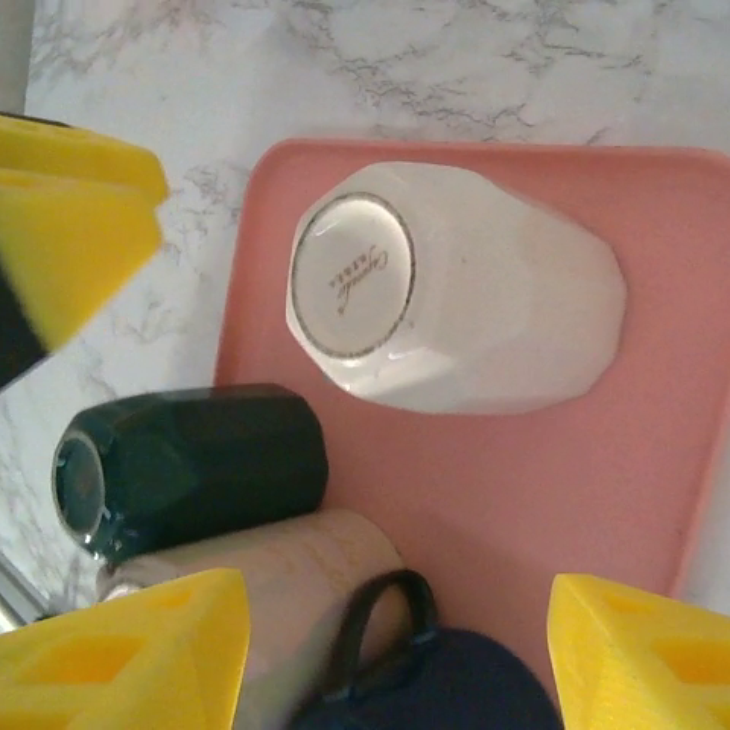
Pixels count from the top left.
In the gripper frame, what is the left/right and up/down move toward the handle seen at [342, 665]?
Left 0.02 meters and down 0.12 meters.

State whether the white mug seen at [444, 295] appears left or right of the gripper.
Right.

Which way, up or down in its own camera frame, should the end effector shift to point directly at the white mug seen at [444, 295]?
Up.

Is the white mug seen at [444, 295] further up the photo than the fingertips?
Yes.

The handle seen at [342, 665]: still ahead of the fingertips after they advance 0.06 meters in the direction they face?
Yes.

